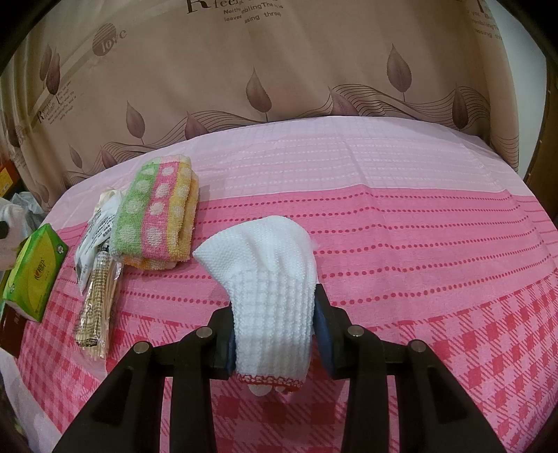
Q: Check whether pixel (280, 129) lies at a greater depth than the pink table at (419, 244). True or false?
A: true
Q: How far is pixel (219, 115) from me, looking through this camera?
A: ~32.6 cm
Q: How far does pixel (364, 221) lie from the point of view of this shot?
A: ~16.1 cm
